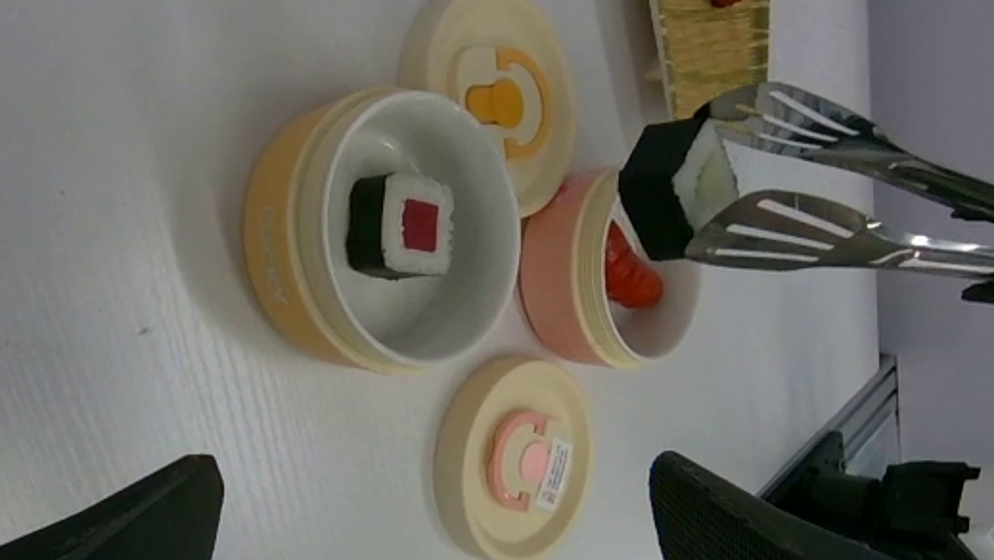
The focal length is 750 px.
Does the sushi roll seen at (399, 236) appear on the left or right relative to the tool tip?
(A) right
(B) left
(B) left
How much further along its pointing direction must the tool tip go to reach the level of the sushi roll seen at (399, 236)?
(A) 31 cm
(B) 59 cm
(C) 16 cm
(C) 16 cm
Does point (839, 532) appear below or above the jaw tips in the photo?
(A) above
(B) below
(B) below
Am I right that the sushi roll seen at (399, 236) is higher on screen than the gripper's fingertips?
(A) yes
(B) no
(A) yes
